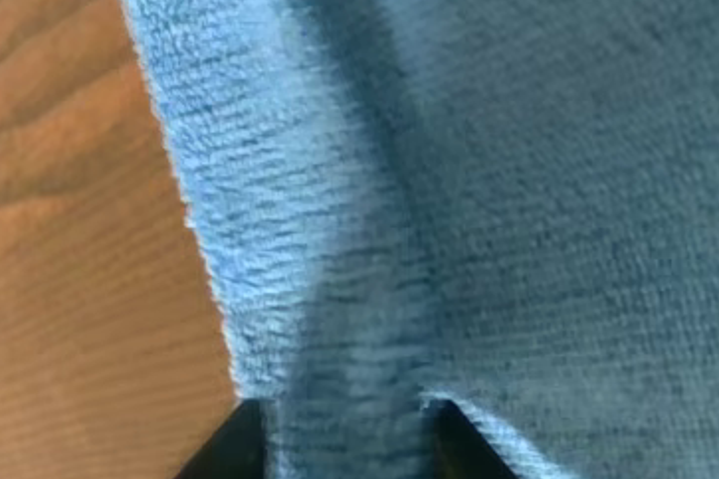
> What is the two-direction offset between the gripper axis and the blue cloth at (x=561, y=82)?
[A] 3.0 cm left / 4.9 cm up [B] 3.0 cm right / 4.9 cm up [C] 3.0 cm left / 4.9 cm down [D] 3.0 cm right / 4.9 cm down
[B]
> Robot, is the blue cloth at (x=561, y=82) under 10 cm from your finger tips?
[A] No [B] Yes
[B]
